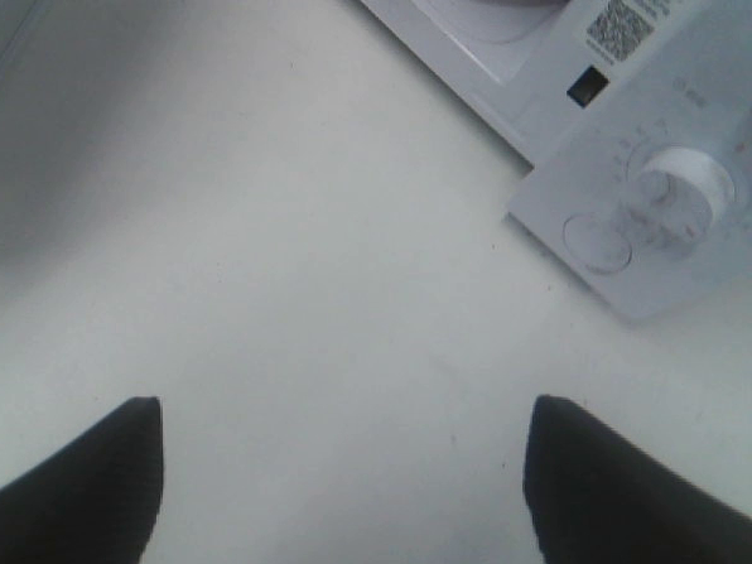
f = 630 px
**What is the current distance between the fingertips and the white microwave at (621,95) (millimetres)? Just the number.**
201

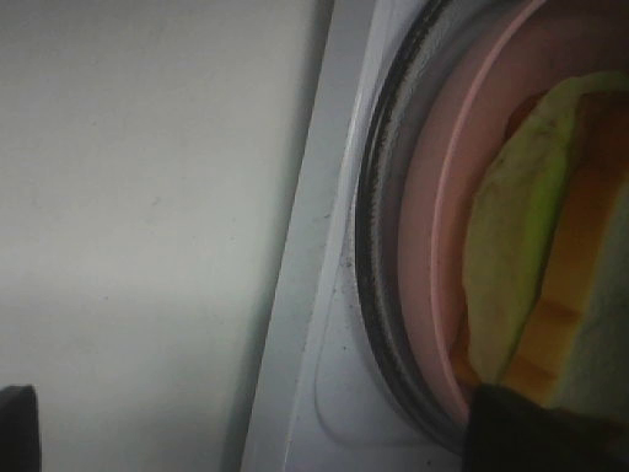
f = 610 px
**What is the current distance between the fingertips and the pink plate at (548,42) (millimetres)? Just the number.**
217

